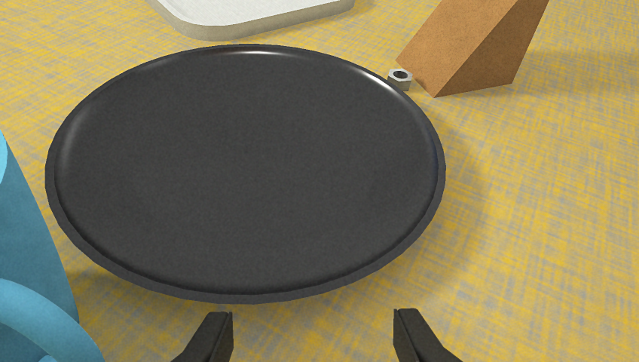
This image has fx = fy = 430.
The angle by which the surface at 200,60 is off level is 31°.
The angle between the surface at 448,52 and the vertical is 34°.
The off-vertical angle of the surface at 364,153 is 90°.
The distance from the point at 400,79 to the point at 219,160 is 16.5 centimeters.
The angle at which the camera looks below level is 44°.
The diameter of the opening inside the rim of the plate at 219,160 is 22.8 centimeters.
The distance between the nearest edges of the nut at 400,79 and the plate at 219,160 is 2.1 centimeters.
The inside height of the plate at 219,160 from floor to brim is 1.7 centimeters.
